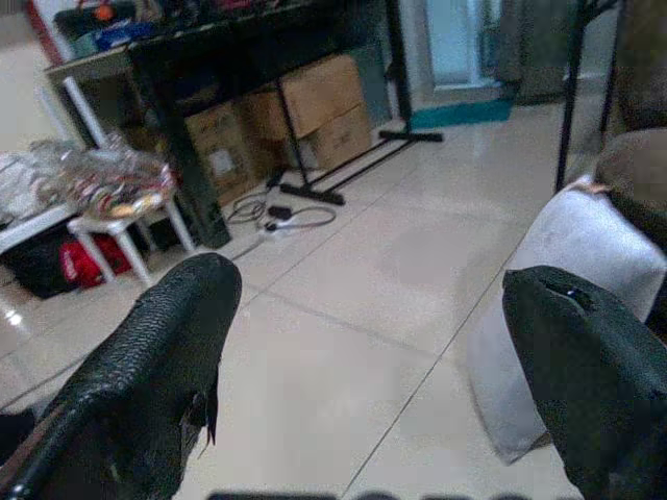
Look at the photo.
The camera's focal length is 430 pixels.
> distance camera the surface at (32,196)
Give it in centimetres. No need to be exact. Digits only.
140
> Does the surface at (326,330) lie farther from the camera than the surface at (222,327)? (yes/no)
yes
> Checking: how far is the surface at (542,249) from the surface at (162,365) in centimetres? No need to be exact. Digits only.
64
> Could you estimate how far the surface at (159,159) is from the camera in centimetres? No need to be exact. Digits only.
133
> Work out how far the surface at (162,365) is from the camera's viewpoint. Give it in centimetres. No need to be exact. Digits only.
6
> i need the depth for the surface at (542,249)
Give it in centimetres. No need to be exact. Digits only.
62
> Can you tell how far the surface at (601,273) is from the camera in centimetres? No need to be exact. Digits only.
53
